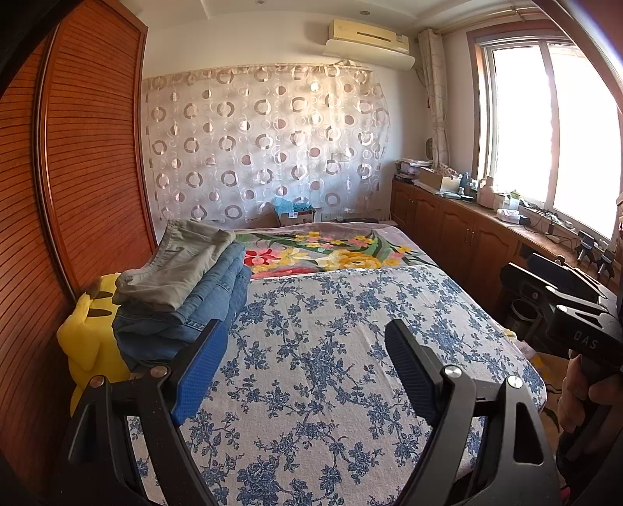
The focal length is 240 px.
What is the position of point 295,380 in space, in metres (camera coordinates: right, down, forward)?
(-0.014, 0.154, 0.293)

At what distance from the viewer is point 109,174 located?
2.269ft

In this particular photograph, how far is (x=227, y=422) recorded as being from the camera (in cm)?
23.0

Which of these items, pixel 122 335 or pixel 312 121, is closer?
pixel 122 335

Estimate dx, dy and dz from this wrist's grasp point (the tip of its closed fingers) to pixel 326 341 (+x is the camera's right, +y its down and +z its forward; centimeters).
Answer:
(3.2, 8.4, 22.7)

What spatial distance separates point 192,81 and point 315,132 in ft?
3.912

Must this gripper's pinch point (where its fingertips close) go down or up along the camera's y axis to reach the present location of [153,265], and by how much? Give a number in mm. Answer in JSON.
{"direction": "up", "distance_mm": 32}

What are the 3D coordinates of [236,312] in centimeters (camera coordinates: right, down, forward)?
(-11.4, 8.1, 38.5)

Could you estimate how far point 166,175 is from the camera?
176.2 cm

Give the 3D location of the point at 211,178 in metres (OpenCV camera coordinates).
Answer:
(-0.810, -0.732, 1.877)

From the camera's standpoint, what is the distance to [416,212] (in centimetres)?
190.2

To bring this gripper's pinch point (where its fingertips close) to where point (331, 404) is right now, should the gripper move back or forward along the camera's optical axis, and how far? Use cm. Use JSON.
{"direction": "forward", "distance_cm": 13.0}

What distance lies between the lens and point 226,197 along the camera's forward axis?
198.3 centimetres

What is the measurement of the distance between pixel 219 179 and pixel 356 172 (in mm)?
1221

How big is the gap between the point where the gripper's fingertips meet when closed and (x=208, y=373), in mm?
61

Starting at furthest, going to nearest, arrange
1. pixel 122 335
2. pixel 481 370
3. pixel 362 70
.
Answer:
1. pixel 362 70
2. pixel 481 370
3. pixel 122 335

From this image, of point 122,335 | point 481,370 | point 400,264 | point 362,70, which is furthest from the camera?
point 362,70

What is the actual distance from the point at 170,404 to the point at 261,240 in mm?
1319

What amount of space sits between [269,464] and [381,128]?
2.382m

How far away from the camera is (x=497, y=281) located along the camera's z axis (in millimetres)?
1145

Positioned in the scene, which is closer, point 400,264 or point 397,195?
point 400,264

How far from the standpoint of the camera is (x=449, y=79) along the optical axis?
1430 millimetres

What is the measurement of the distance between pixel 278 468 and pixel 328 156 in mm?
2155

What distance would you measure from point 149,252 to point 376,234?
4.418 ft

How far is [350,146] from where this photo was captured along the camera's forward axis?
6.412 feet

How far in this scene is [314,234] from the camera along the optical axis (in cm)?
143.0

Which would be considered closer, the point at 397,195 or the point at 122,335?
the point at 122,335
